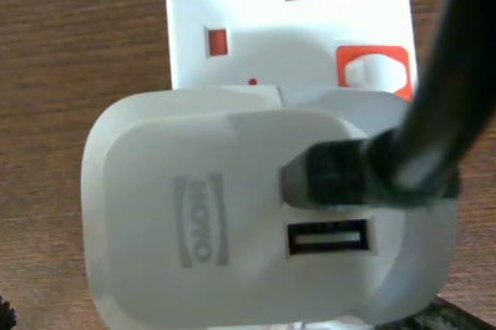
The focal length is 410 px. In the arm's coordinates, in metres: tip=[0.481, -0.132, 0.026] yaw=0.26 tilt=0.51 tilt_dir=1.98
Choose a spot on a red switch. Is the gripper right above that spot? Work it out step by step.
Red switch: at (375, 66)
Where the gripper would land: (197, 300)
Error right in the image ≈ 0.047 m
Error up in the image ≈ 0.060 m
Image right, in the arm's axes = (cos(yaw), sin(yaw)) = (cos(0.26), sin(0.26)) = (0.966, 0.257)
Image up, in the arm's axes = (-sin(yaw), cos(yaw)) = (-0.257, 0.966)
Move = error right × image right + error up × image up = 0.047 × (0.966, 0.257) + 0.060 × (-0.257, 0.966) = (0.030, 0.070) m
New position = tip + move = (0.481, -0.132) + (0.030, 0.070) = (0.511, -0.062) m
Length of the move = √(0.030² + 0.070²) = 0.076 m
Lined up (within 0.02 m)? 0.076 ≥ 0.02, so no
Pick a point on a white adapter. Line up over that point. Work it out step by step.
White adapter: at (264, 228)
Where the gripper would land: (197, 300)
Error right in the image ≈ 0.013 m
Error up in the image ≈ 0.019 m
Image right, in the arm's axes = (cos(yaw), sin(yaw)) = (cos(0.26), sin(0.26)) = (0.966, 0.257)
Image up, in the arm's axes = (-sin(yaw), cos(yaw)) = (-0.257, 0.966)
Move = error right × image right + error up × image up = 0.013 × (0.966, 0.257) + 0.019 × (-0.257, 0.966) = (0.008, 0.022) m
New position = tip + move = (0.481, -0.132) + (0.008, 0.022) = (0.489, -0.110) m
Length of the move = √(0.008² + 0.022²) = 0.023 m
Lined up before moving (within 0.02 m)? 0.023 ≥ 0.02, so no
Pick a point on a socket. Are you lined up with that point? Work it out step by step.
Socket: at (288, 4)
Where the gripper would land: (197, 300)
Error right in the image ≈ 0.023 m
Error up in the image ≈ 0.078 m
Image right, in the arm's axes = (cos(yaw), sin(yaw)) = (cos(0.26), sin(0.26)) = (0.966, 0.257)
Image up, in the arm's axes = (-sin(yaw), cos(yaw)) = (-0.257, 0.966)
Move = error right × image right + error up × image up = 0.023 × (0.966, 0.257) + 0.078 × (-0.257, 0.966) = (0.002, 0.081) m
New position = tip + move = (0.481, -0.132) + (0.002, 0.081) = (0.483, -0.051) m
Length of the move = √(0.002² + 0.081²) = 0.081 m
Lined up (within 0.02 m)? 0.081 ≥ 0.02, so no
